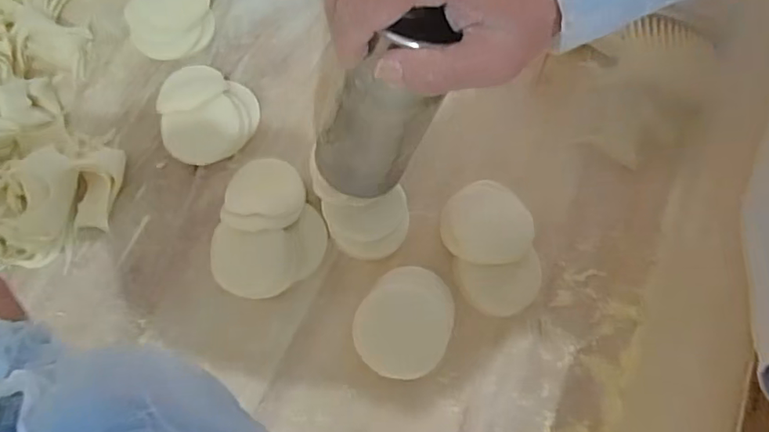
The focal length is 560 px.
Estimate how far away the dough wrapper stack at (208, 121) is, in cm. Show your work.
Edges: (156, 109), (260, 109)
Actual span ≈ 8.0 cm
Span in the image = 260 − 156 = 104 px
Depth = focal length × actual span ÷ span in the image = 560 × 8.0 ÷ 104 = 43.1 cm
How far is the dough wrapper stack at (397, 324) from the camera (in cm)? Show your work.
Edges: (405, 266), (404, 381)
Actual span ≈ 7.8 cm
Span in the image = √((405 − 404)² + (381 − 266)²) = 115 px
Depth = focal length × actual span ÷ span in the image = 560 × 7.8 ÷ 115 = 38.0 cm
